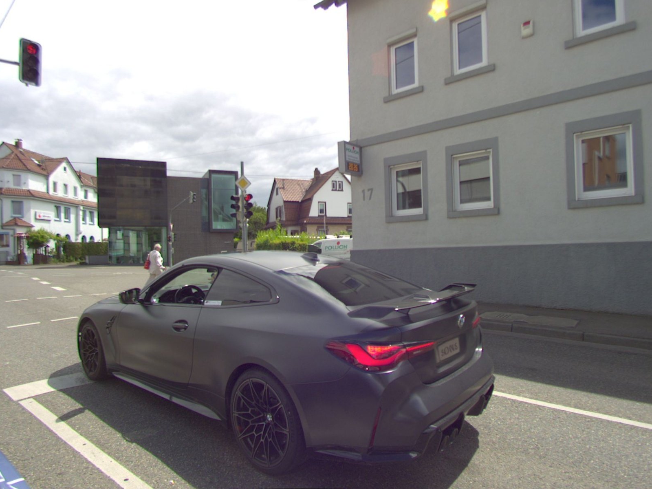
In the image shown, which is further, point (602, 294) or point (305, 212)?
point (305, 212)

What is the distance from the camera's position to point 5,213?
4177 cm

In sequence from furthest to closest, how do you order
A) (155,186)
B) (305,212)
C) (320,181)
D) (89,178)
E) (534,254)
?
(89,178) → (320,181) → (305,212) → (155,186) → (534,254)

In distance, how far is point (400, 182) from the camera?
35.9ft

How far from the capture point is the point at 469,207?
31.4ft

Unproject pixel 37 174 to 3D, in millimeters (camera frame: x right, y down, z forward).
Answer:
(-33184, -7878, 45018)

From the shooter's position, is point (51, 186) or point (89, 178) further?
point (89, 178)

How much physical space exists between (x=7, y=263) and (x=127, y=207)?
16.1m

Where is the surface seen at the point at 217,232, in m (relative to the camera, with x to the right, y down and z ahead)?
(-11.13, -1.17, 41.00)

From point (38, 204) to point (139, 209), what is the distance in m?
16.4

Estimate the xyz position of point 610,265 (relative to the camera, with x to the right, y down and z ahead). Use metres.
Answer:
(5.24, 0.37, 7.81)

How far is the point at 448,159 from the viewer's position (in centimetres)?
969

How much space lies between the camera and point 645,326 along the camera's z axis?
690 cm

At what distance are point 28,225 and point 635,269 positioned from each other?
172 ft

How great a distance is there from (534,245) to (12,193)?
5133 centimetres

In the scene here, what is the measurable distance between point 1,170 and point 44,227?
7.18m

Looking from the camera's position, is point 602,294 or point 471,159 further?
point 471,159

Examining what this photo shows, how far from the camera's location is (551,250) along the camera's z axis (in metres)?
8.37

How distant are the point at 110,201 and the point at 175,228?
6.26 meters

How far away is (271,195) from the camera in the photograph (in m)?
51.1

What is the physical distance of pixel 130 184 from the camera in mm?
37548

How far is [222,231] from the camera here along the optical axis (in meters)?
41.4

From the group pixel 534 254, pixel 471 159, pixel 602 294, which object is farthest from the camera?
pixel 471 159
